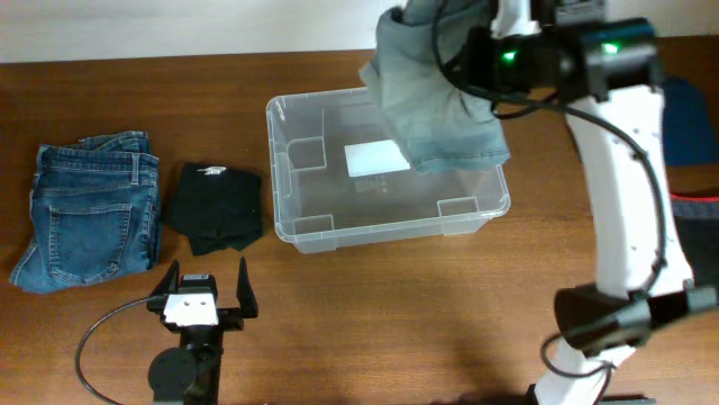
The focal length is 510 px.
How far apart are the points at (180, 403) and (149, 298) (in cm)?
17.9
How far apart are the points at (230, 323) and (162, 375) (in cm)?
14.0
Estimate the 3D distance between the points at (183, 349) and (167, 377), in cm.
3.4
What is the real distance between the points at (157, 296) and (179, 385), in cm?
16.1
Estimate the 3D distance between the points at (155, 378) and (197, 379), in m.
0.046
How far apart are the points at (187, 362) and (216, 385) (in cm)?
9.1
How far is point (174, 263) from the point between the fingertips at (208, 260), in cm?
4.8
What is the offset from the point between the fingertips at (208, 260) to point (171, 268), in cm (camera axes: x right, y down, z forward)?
-4.7, 0.9, -2.1
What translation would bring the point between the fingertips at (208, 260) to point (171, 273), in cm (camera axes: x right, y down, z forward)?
-4.5, 1.6, -2.8
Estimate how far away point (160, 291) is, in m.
0.708
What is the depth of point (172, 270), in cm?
74.2
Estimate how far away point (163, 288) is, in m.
0.713
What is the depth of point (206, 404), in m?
0.651
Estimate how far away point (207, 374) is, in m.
0.626
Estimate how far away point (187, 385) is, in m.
0.582
